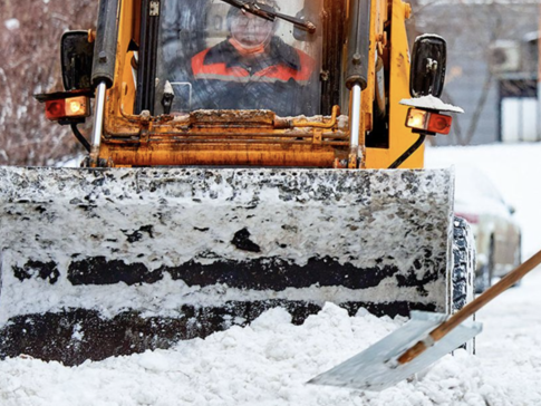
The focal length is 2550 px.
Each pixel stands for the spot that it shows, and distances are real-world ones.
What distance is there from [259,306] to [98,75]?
6.83 feet

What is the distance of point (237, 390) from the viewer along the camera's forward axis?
977 centimetres

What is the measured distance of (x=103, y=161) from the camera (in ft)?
41.8

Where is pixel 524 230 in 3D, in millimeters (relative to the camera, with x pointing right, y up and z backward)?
(4846, -521, -48593)

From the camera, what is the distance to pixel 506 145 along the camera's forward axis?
68431mm

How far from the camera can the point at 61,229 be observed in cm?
1127

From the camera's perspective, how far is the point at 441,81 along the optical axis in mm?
13149

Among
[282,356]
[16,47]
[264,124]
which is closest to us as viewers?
[282,356]

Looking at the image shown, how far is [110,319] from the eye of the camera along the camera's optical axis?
37.5 ft

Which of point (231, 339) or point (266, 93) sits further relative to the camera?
point (266, 93)

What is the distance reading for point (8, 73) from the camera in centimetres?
2149

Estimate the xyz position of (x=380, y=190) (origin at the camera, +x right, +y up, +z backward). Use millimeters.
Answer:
(462, 54, -10683)

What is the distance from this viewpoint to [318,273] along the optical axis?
1139cm

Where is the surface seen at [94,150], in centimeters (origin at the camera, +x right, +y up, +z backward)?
(-87, 26, -1267)

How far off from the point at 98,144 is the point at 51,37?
9640 mm

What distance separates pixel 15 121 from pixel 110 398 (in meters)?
12.1

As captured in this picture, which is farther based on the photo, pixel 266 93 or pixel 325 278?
pixel 266 93

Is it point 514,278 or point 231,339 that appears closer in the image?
point 514,278

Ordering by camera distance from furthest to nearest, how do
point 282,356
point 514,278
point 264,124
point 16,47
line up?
1. point 16,47
2. point 264,124
3. point 282,356
4. point 514,278

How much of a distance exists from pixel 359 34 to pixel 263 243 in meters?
2.01

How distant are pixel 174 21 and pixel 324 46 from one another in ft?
2.78

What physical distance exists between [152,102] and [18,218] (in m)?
2.60

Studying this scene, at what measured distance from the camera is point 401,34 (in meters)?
14.1
